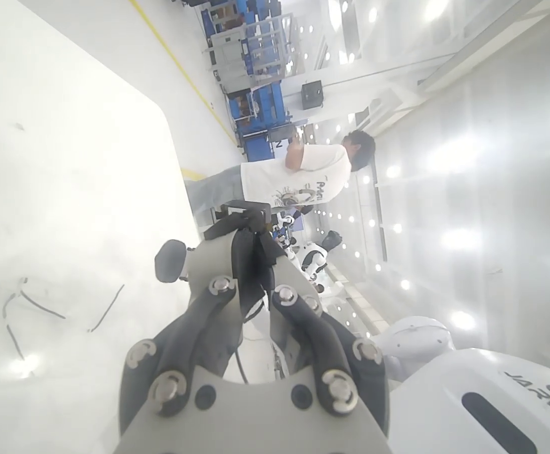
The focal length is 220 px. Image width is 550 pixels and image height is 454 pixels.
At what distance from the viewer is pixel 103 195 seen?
14.82 inches

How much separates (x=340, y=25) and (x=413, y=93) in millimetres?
2203

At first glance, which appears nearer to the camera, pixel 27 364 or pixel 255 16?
pixel 27 364

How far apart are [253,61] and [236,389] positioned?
5.590 meters

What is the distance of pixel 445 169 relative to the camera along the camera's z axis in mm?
3898

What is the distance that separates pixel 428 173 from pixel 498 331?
264.9cm

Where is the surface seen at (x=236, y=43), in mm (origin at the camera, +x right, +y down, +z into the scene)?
(-766, -3469, 4393)

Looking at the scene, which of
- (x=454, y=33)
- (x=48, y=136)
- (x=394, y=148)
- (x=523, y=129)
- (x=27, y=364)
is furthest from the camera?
(x=394, y=148)

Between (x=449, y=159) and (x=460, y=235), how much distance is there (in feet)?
3.997

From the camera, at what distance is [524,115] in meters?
2.909

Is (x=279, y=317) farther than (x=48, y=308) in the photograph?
No

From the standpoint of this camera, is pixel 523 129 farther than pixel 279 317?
Yes

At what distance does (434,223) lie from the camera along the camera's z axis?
420.9 cm

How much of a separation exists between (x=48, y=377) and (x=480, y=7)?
4946 millimetres

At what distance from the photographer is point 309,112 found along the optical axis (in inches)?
191.23

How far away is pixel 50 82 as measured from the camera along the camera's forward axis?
0.322m

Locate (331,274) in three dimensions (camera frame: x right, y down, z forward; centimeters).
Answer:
(165.2, 144.4, 668.5)

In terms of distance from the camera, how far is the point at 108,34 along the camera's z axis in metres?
1.569

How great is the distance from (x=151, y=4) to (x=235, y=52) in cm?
236.3

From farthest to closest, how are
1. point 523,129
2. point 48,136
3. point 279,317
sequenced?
point 523,129 → point 48,136 → point 279,317

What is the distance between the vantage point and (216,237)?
11.9 centimetres

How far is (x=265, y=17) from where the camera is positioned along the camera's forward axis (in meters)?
4.642

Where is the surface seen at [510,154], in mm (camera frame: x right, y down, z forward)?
(2929, -893, 3079)
